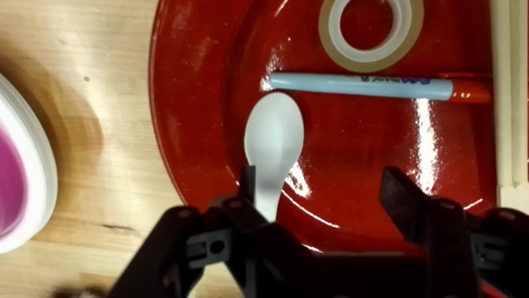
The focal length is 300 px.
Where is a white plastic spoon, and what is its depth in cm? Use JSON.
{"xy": [274, 132], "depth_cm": 17.0}
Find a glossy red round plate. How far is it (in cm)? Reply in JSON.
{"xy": [189, 103], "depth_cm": 16.0}
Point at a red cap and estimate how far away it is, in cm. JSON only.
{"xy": [469, 92], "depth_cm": 14.9}
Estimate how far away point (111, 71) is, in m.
0.180
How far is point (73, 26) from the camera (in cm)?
17.2
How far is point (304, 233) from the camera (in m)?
0.195
